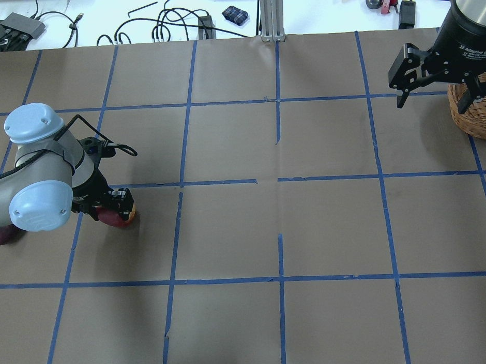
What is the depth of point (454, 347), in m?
0.714
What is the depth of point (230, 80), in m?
1.026
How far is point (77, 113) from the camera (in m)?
0.992
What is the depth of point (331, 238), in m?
0.817
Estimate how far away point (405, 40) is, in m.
1.045
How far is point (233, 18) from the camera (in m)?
1.210
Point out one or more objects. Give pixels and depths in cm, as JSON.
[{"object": "aluminium frame post", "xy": [272, 20], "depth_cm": 99.9}, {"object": "grey usb hub", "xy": [14, 33], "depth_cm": 122.7}]
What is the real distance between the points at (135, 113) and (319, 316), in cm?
71.0
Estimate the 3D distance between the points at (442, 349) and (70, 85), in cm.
115.6
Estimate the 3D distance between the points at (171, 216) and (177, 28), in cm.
70.9
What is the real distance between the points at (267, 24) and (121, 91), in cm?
45.4
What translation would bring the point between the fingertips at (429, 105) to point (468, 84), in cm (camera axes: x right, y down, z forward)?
2.0, -1.2, -7.2
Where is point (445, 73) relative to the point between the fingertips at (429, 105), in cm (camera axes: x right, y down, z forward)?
-1.8, -2.3, -8.7
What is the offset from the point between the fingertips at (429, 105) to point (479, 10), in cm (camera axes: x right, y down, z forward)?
-2.7, -5.9, -18.0
